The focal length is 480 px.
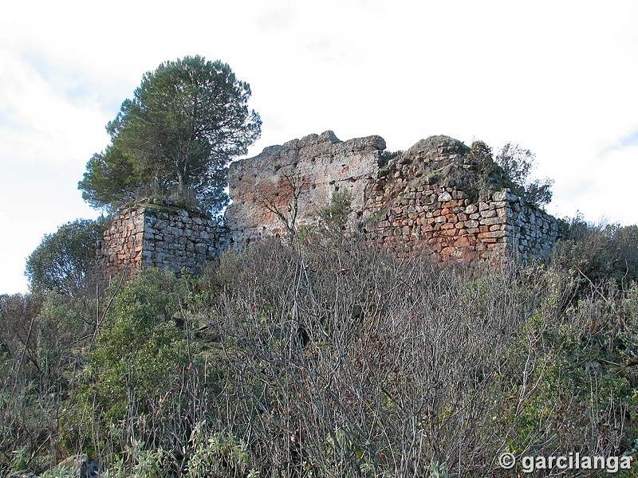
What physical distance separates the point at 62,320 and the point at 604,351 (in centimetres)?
562

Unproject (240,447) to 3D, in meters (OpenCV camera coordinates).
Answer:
(-0.39, 1.03, 2.36)

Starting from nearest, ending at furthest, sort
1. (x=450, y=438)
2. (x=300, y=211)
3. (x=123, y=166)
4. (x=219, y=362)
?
(x=450, y=438) < (x=219, y=362) < (x=300, y=211) < (x=123, y=166)

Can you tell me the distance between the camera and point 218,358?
4.26 m

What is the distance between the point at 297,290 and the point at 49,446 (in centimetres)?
221

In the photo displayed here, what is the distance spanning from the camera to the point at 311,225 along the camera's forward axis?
360 inches

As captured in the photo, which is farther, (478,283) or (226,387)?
(478,283)

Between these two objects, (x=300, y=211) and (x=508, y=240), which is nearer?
(x=508, y=240)

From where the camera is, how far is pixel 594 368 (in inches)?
153

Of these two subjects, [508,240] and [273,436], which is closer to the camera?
[273,436]

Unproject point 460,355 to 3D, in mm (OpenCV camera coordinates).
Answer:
(779, 643, 2621)

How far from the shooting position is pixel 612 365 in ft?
13.9

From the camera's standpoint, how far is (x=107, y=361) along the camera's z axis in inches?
151

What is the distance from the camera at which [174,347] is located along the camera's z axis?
3.94 meters

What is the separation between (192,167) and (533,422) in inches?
516

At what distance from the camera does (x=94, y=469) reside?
315 cm

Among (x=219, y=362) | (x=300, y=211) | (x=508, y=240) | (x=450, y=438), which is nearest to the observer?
(x=450, y=438)

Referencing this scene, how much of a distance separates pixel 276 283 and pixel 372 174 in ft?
16.1

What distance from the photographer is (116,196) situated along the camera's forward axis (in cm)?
1516

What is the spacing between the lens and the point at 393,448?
228 centimetres

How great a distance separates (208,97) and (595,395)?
13.2 metres

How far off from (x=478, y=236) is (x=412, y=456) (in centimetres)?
569

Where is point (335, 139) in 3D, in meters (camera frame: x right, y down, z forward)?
(0.36, -2.19, 10.48)
